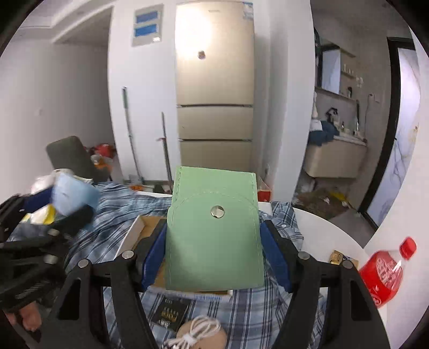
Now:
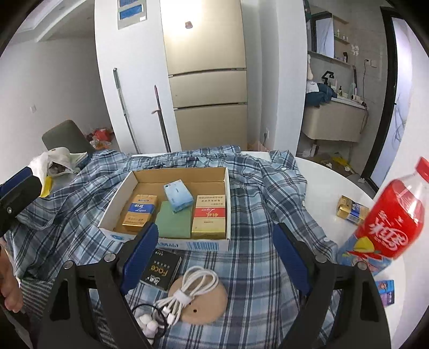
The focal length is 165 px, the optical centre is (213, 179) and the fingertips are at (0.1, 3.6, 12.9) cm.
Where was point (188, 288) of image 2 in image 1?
[195, 333]
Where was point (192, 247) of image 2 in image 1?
[197, 298]
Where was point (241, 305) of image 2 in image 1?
[237, 345]
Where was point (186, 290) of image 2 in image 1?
[194, 334]
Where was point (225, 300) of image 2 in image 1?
[225, 341]
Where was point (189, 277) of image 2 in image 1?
[196, 326]
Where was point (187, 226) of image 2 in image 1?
[193, 277]
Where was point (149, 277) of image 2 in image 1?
[160, 320]
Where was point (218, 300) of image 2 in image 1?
[220, 342]
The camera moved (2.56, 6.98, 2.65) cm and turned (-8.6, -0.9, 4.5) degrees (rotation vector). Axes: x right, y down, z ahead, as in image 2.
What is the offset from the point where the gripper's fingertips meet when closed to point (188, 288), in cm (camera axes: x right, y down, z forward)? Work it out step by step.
Same point in image 1: (195, 333)
Lens distortion: too large to triangulate
Estimated depth ≈ 18.0 cm
Right of the camera ≈ -3.3 cm
Down from the camera ≈ 14.4 cm
From the fingertips = (right, down, depth) - fingertips = (-3.3, 14.4, 18.0) - (0.1, 3.6, 12.9) = (-3.4, 10.8, 5.1) cm
Is that point where the fingertips would close? no
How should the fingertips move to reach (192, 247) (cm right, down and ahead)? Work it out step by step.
Same point in image 1: (197, 298)
Lens distortion: large, but it mostly cancels out here
Corrected for the turn = (197, 298) rotated by (8.6, 0.9, -4.5) degrees = (209, 264)
Disparity in x = 209 - 192 = 17 px
Pixels from centre = 209 - 213 = -4 px
Depth = (focal length · move right - pixels from centre · move ahead) / disparity = (165 · 2.56 - (-4) · 2.65) / 17 = (422.4 - (-10.6)) / 17 = 433 / 17 = 25.5 cm
Right of the camera ≈ -3.6 cm
Down from the camera ≈ 11.3 cm
From the fingertips = (right, down, depth) - fingertips = (-3.6, 11.3, 25.5) - (0.1, 3.6, 12.9) = (-3.7, 7.7, 12.6) cm
Is that point where the fingertips would close? no
